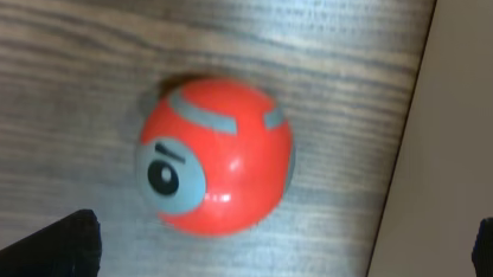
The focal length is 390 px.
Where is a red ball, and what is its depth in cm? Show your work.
Pixel: (215, 154)
Edge pixels: (136, 156), (293, 156)
Apparent size = 293 − 136 = 157 px
Actual size ≈ 5.3 cm
Depth = focal length × actual size ÷ apparent size = 390 × 5.3 ÷ 157 = 13.2 cm
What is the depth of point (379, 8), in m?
0.174
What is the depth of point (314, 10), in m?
0.169
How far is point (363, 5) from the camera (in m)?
0.172
